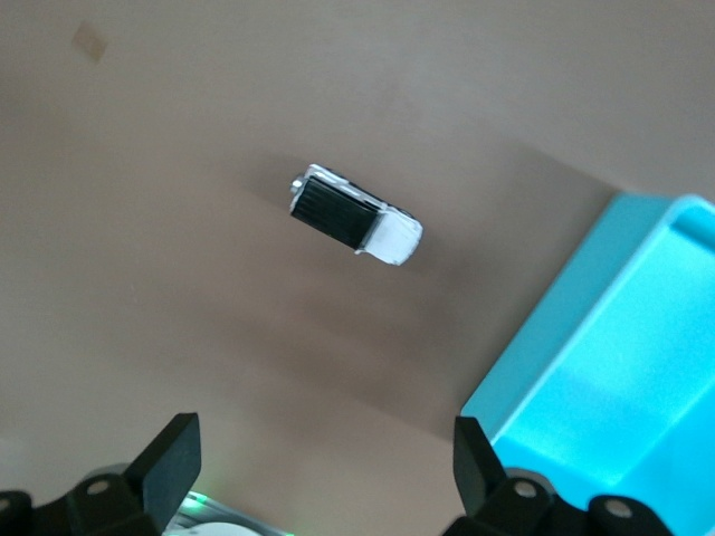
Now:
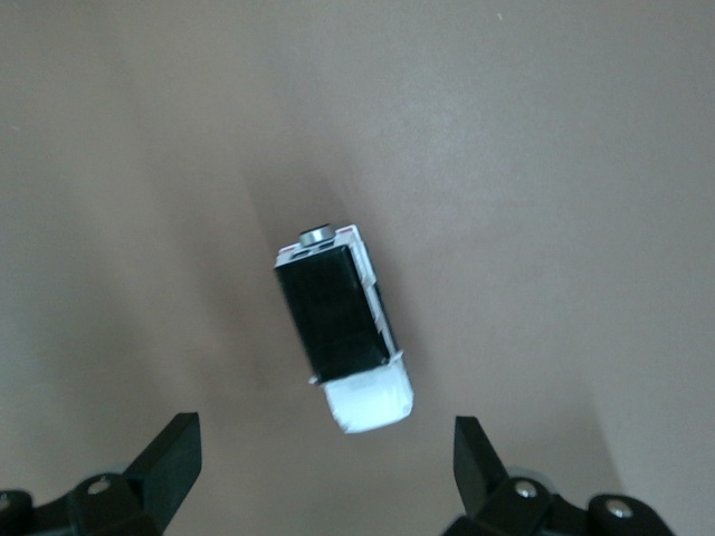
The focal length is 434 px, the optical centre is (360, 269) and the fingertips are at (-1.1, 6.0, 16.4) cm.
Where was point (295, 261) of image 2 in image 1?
[296, 204]
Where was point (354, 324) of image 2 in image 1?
[345, 209]
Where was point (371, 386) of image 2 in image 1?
[387, 232]
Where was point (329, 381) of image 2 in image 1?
[364, 247]
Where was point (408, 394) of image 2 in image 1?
[405, 218]
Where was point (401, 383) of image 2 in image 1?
[400, 217]
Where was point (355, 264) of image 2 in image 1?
[323, 180]
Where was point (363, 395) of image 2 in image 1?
[388, 239]
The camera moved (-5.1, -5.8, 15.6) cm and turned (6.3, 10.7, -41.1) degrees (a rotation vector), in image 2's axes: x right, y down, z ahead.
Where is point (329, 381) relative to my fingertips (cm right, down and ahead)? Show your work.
In image 1: (364, 247)
Lens distortion: small
Corrected for the turn = (364, 247) rotated by (-6.3, -10.7, 41.1) degrees = (286, 271)
Parallax in y = 271 − 381 = -110 px
Pixels from centre = 271 − 269 = 2 px
Depth = (focal length × move down − pixels from centre × move ahead) ÷ parallax = (434 × (-5.8) − 2 × 15.6) ÷ (-110) = (-2517.2 − 31.2) ÷ (-110) = -2548.4 ÷ (-110) = 23.2 cm
Right of the camera = (x − centre x) × depth ÷ focal length = (329 − 360) × 23.2 ÷ 434 = -1.7 cm
Down from the camera = (y − centre y) × depth ÷ focal length = (381 − 269) × 23.2 ÷ 434 = 6.0 cm
From the fingertips = (right, down, depth) − fingertips = (-1.7, 6.0, 23.2) − (-1.1, 6.0, 16.4) = (-0.6, 0.0, 6.8) cm
Between the fingers? no
